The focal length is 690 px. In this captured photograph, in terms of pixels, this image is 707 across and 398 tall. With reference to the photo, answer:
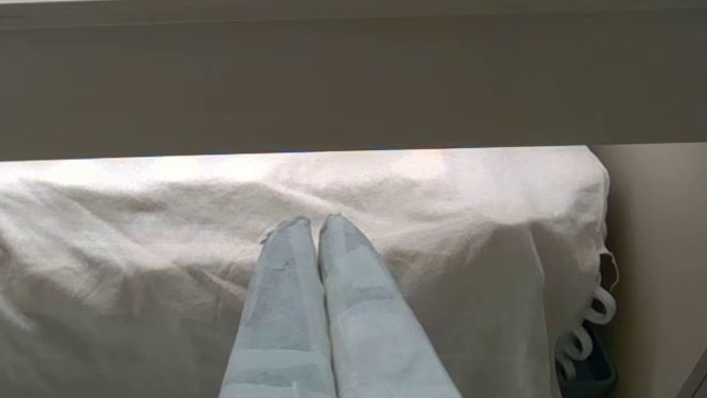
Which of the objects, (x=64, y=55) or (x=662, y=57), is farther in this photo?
(x=662, y=57)

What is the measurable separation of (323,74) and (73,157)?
0.552 feet

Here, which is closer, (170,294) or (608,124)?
(608,124)

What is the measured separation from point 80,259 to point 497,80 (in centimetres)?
44.8

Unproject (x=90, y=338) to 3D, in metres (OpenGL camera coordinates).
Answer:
(-0.272, -0.143, -0.671)

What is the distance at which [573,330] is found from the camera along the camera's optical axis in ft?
2.414

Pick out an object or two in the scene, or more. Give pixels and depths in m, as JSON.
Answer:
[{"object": "white cloth", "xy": [170, 311], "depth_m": 0.669}]

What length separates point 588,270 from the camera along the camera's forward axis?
0.711m

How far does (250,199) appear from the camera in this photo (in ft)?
2.329

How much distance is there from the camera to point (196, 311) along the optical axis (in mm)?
670

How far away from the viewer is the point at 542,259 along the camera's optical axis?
27.17 inches

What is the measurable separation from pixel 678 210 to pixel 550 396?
0.214 m

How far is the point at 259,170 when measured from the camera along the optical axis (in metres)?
0.728

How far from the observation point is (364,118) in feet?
1.428

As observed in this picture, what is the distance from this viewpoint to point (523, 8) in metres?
0.399

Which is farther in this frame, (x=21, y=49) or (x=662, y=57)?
(x=662, y=57)

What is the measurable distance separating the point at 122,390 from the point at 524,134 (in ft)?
1.585

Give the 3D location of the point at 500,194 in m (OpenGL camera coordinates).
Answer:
(0.142, 0.002, -0.714)
